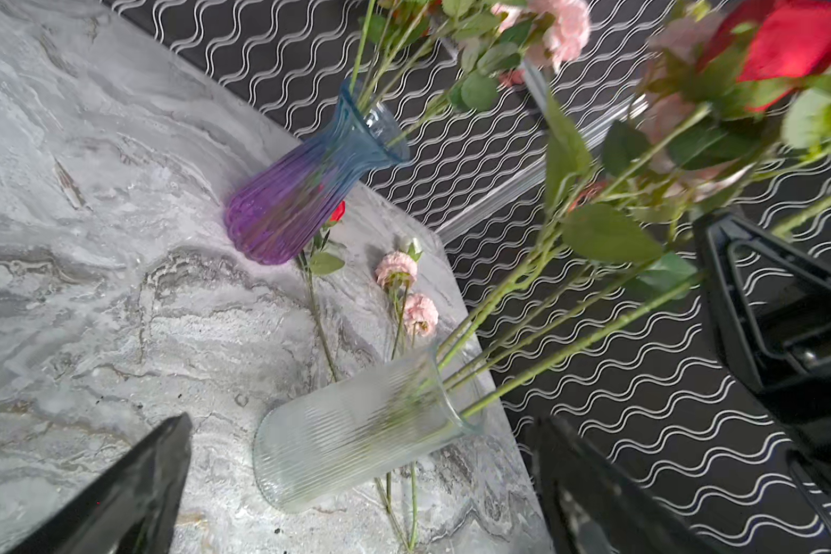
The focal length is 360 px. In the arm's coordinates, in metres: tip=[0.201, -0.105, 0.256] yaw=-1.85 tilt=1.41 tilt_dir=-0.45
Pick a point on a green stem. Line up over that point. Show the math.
Green stem: at (689, 283)
Going straight down, the gripper lands: below the image
Error right in the image ≈ 0.173 m
Error up in the image ≈ 0.101 m
Image right, in the arm's axes = (cos(yaw), sin(yaw)) = (cos(-1.85), sin(-1.85)) = (-0.276, -0.961)
Image up, in the arm's axes = (-sin(yaw), cos(yaw)) = (0.961, -0.276)
Move = error right * image right + error up * image up = 0.173 * (-0.276, -0.961) + 0.101 * (0.961, -0.276) = (0.049, -0.194) m
Goal = tip + move = (0.201, -0.105) + (0.049, -0.194) = (0.250, -0.299) m
Length of the move = sqrt(0.049^2 + (-0.194)^2) = 0.200 m
Lined up to begin with (within 0.02 m)? 0.200 >= 0.02, so no
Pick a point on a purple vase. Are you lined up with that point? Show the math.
Purple vase: at (277, 210)
Going straight down, the gripper lands: below the image
Error right in the image ≈ 0.037 m
Error up in the image ≈ 0.284 m
Image right, in the arm's axes = (cos(yaw), sin(yaw)) = (cos(-1.85), sin(-1.85)) = (-0.276, -0.961)
Image up, in the arm's axes = (-sin(yaw), cos(yaw)) = (0.961, -0.276)
Move = error right * image right + error up * image up = 0.037 * (-0.276, -0.961) + 0.284 * (0.961, -0.276) = (0.263, -0.114) m
Goal = tip + move = (0.201, -0.105) + (0.263, -0.114) = (0.464, -0.219) m
Length of the move = sqrt(0.263^2 + (-0.114)^2) = 0.287 m
Lined up (within 0.02 m)? 0.287 >= 0.02, so no
